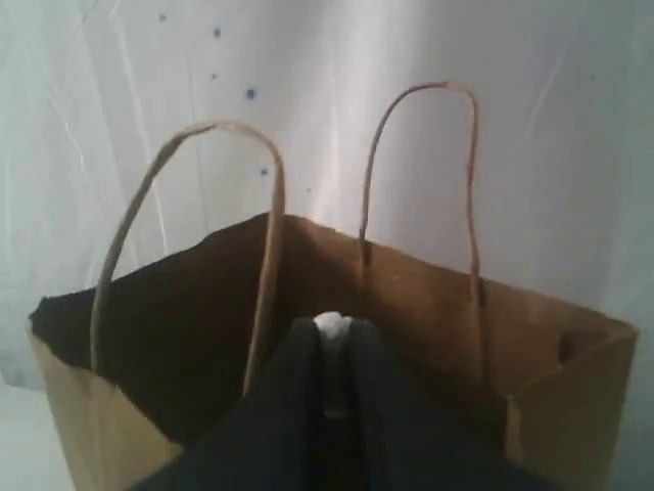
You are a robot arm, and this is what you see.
Question: What's the z-distance of the surface at (374, 76) from the camera? No need to be exact. Tell me briefly.
Answer: 44 centimetres, roughly.

Question: distance from camera to the surface at (643, 135)? No need to be exact. Tell me briefly.
Answer: It's roughly 39 centimetres from the lens.

Question: Compute the depth of the surface at (313, 239) in camera coordinates. No need to be exact. Tell me briefly.
Answer: It's about 29 centimetres away.

Question: Please report the distance between the lens and the surface at (582, 40). No need to be exact. Tell me briefly.
Answer: About 39 centimetres.

Question: I want to know how far the surface at (484, 96) is from the camera. No need to be exact. Tell me briefly.
Answer: It's 42 centimetres away.

